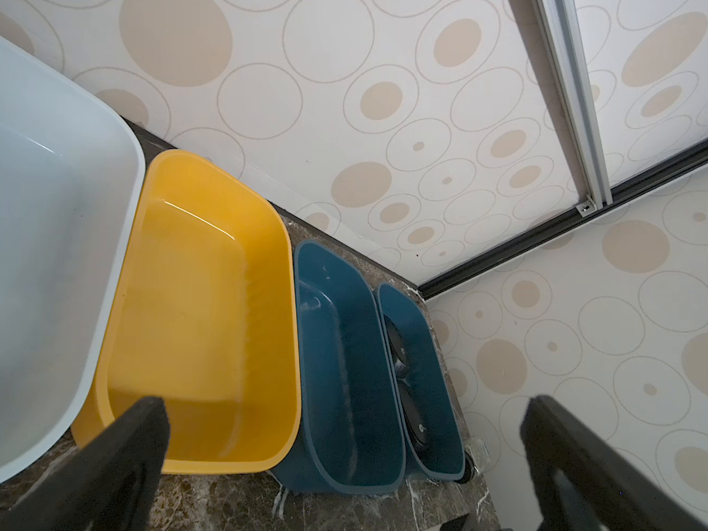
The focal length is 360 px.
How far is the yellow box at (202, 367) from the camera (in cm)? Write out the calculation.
Actual size: about 24.8 cm
Edge pixels: (171, 473), (254, 192)
Apparent size = sqrt((254 - 171)^2 + (473 - 192)^2) = 293 px
Depth = focal length * actual size / apparent size = 360 * 24.8 / 293 = 30.5 cm
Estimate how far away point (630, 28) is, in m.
0.463
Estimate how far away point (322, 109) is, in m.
0.473
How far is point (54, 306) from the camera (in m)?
0.245
